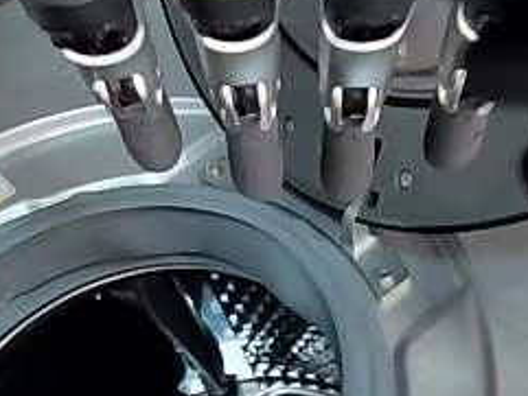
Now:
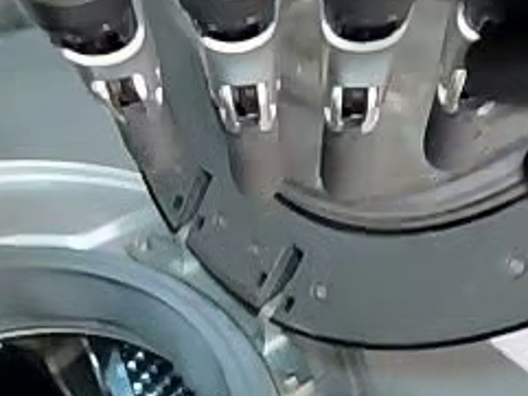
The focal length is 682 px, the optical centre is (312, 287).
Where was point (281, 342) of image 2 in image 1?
[371, 243]
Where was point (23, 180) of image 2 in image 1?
[88, 127]
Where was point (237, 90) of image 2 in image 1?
on the gripper
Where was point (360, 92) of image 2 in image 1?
on the gripper
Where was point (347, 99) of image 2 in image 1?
on the gripper
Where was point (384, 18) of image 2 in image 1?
on the gripper
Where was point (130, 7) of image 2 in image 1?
on the gripper
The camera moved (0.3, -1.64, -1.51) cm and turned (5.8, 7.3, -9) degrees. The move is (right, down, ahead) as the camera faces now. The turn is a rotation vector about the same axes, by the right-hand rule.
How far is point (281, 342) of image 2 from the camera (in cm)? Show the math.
Same point in image 1: (371, 243)
Lens distortion: small
Without the rotation = (371, 243) rotated by (-5.8, -7.3, 9) degrees = (285, 315)
Disparity in y = 315 - 342 = -27 px
Pixels from centre = 315 - 287 = 28 px
Depth = (focal length * move down - pixels from centre * move ahead) / disparity = (682 * (-1.64) - 28 * (-1.51)) / (-27) = (-1118.48 - (-42.28)) / (-27) = -1076.2 / (-27) = 39.9 cm
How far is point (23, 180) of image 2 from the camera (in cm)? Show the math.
Same point in image 1: (88, 127)
Lens distortion: small
Without the rotation = (88, 127) rotated by (-5.8, -7.3, 9) degrees = (17, 152)
Disparity in y = 152 - 180 = -28 px
Pixels from centre = 152 - 287 = -135 px
Depth = (focal length * move down - pixels from centre * move ahead) / disparity = (682 * (-1.64) - (-135) * (-1.51)) / (-28) = (-1118.48 - 203.85) / (-28) = -1322.33 / (-28) = 47.2 cm
